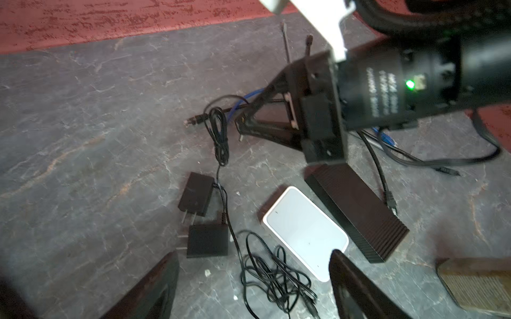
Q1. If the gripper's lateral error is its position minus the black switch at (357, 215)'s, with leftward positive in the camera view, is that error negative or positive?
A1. positive

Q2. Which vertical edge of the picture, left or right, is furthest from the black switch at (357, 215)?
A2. left

